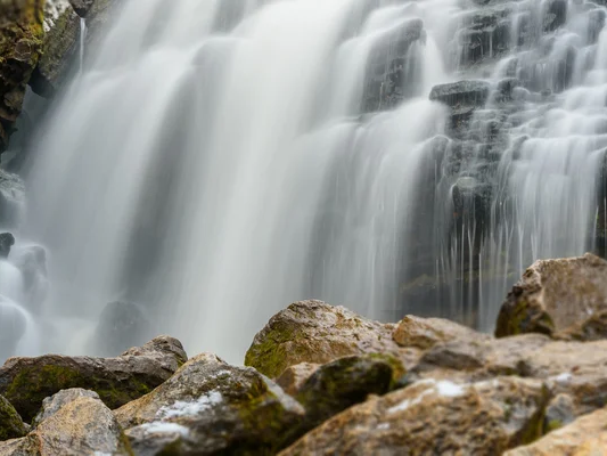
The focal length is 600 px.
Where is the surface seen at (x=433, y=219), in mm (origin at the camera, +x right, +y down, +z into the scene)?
(3543, -233, 16436)

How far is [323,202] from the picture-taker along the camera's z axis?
64.1ft

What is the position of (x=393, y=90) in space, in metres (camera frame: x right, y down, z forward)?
(3.30, -5.03, 22.08)

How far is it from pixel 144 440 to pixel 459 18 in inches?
909

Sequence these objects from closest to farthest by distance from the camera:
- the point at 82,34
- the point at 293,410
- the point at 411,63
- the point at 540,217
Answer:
1. the point at 293,410
2. the point at 540,217
3. the point at 411,63
4. the point at 82,34

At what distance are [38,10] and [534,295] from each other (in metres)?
3.90

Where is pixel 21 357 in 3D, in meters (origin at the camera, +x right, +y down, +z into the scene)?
(-4.03, 1.85, 8.69)

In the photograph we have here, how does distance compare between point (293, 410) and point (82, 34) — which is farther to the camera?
point (82, 34)

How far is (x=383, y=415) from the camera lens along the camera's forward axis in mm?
3231

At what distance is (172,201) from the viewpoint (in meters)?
24.5

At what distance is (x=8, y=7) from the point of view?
3588 millimetres

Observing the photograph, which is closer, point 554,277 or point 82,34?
point 554,277

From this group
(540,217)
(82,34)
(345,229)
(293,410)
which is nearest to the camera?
(293,410)

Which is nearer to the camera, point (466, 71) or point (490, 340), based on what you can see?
point (490, 340)

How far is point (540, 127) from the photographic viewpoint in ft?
53.6

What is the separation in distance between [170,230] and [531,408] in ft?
73.7

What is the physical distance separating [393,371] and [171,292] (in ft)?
65.3

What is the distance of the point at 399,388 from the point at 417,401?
1.14 ft

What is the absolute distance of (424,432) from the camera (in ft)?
9.89

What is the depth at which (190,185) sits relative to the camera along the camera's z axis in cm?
2457

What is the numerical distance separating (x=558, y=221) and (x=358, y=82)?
11.3 meters

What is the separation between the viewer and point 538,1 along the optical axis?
2169cm

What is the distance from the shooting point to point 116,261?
2525 centimetres
